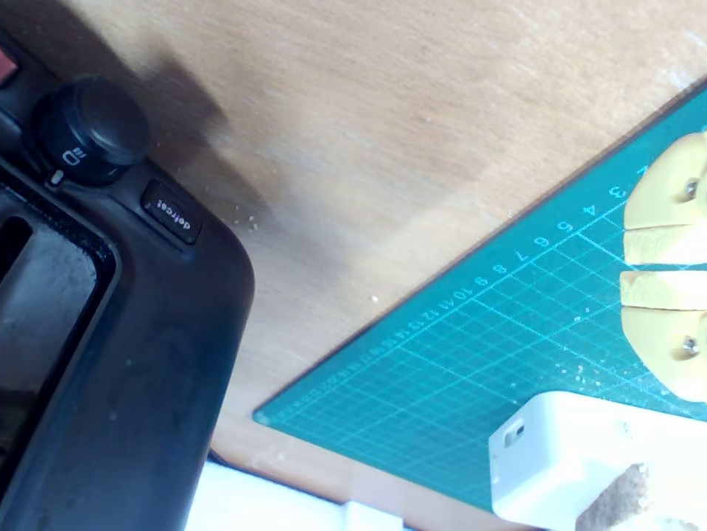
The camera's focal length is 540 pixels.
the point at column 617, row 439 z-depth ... 37.5 centimeters.
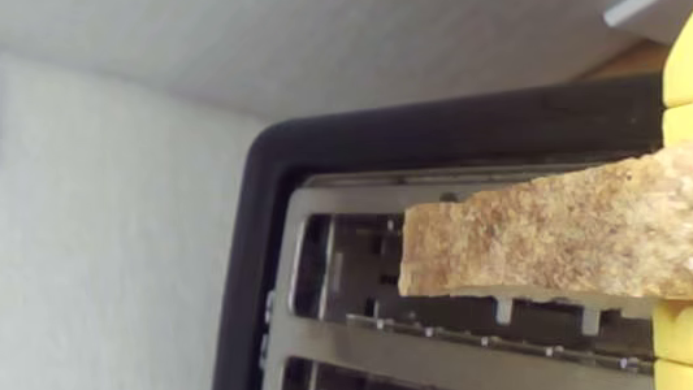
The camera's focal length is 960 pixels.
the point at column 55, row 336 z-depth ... 58.1 centimeters.
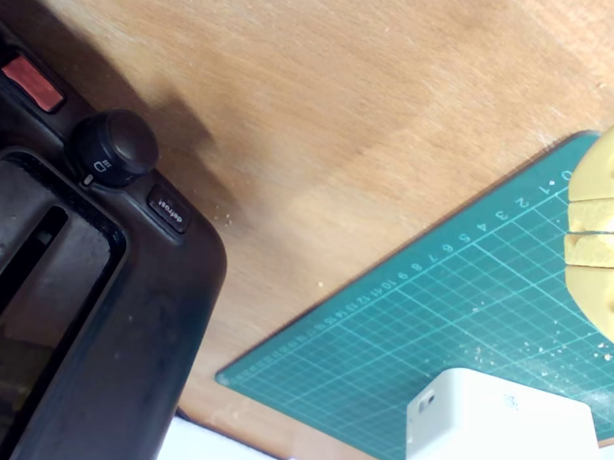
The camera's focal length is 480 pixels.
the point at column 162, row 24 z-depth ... 25.6 centimeters.
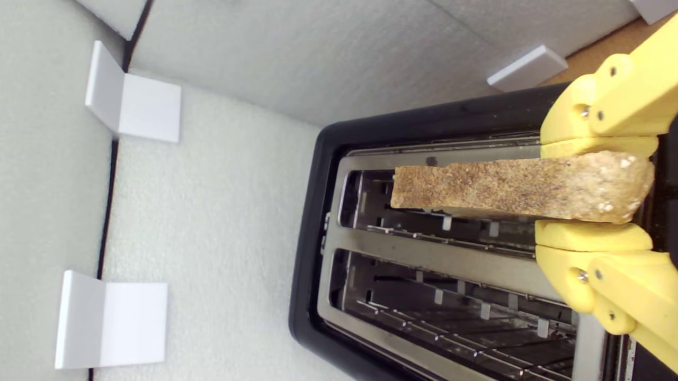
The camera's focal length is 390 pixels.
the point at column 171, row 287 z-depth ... 41.3 centimeters.
